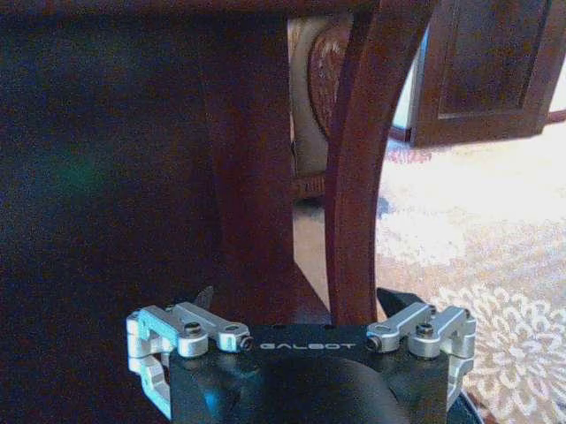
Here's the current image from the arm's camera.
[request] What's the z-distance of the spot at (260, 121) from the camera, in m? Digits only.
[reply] 0.732
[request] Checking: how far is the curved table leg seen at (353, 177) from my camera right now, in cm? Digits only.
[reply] 44.4
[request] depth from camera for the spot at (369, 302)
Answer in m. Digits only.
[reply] 0.533
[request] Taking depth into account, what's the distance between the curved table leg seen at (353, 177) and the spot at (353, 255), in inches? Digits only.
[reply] 4.7
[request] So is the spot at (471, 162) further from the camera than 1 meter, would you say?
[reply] Yes
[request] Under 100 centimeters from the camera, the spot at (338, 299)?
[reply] Yes
